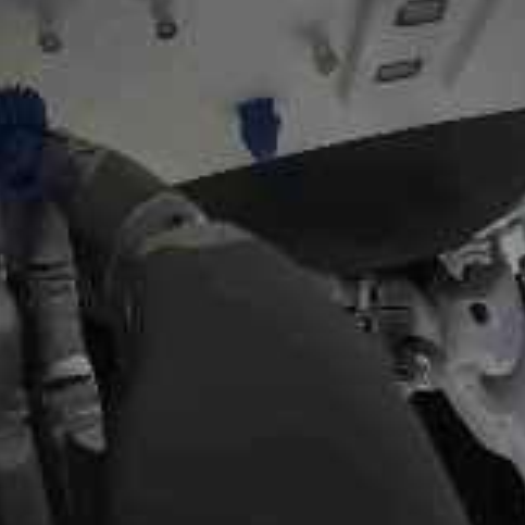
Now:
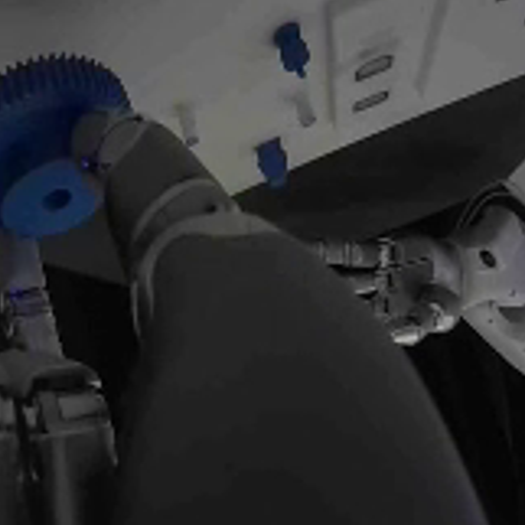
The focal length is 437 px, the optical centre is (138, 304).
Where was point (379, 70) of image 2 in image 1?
[426, 18]
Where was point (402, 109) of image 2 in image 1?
[420, 105]
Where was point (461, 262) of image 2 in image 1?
[446, 316]
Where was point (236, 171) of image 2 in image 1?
[215, 135]
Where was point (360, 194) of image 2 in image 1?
[333, 221]
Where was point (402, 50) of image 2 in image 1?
out of view
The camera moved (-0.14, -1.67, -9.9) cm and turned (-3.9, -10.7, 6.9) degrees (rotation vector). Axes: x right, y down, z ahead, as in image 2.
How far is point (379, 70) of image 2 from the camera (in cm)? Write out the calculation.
Match in image 1: (426, 18)
Lens distortion: too large to triangulate
Depth by eye ≈ 22.0 cm
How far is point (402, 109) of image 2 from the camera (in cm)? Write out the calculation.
Match in image 1: (420, 105)
Lens distortion: too large to triangulate
Depth by eye ≈ 27.8 cm
